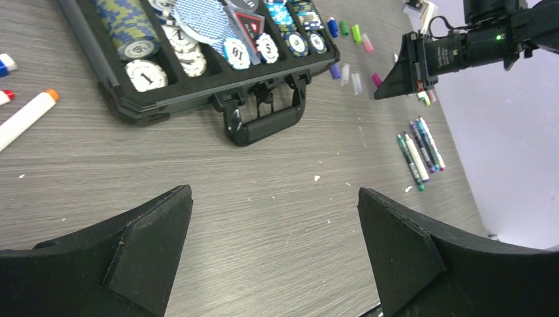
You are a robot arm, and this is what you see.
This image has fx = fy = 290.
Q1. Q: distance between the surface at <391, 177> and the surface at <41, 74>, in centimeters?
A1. 50.4

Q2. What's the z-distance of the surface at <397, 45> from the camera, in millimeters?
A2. 700

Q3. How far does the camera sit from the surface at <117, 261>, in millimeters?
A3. 81

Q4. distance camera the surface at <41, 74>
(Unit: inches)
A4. 9.8

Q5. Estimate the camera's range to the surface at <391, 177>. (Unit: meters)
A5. 0.515

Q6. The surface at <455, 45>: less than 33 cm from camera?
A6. No.

